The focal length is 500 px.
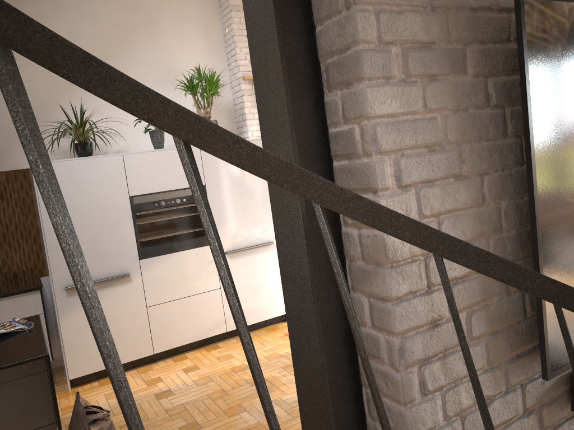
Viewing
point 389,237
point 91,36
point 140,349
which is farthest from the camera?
point 91,36

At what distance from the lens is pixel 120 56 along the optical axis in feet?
17.4

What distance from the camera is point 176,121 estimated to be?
0.70 meters

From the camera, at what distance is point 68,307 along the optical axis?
430 centimetres

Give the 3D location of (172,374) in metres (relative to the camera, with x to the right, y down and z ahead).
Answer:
(-1.01, 1.59, 4.38)

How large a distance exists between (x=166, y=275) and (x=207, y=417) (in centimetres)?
156

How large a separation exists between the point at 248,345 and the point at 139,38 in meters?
5.25

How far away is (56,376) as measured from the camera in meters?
4.71

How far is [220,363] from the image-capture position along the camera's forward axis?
4489 mm

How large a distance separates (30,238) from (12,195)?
0.45m

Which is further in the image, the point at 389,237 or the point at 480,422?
the point at 480,422

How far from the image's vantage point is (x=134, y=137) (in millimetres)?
5356

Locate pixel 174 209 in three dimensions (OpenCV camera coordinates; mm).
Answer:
(-1078, 146, 4764)

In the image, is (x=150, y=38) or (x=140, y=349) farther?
(x=150, y=38)

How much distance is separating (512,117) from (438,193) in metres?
0.30

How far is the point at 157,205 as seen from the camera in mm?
4682

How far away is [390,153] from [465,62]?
11.6 inches

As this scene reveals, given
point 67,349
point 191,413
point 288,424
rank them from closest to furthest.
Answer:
point 288,424 < point 191,413 < point 67,349

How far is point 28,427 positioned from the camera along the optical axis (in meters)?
2.77

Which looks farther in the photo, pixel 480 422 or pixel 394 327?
pixel 480 422

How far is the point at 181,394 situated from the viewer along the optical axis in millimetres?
3948

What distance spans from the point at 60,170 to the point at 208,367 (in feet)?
7.08

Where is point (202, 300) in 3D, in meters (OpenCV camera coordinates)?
(-0.83, 1.05, 4.89)
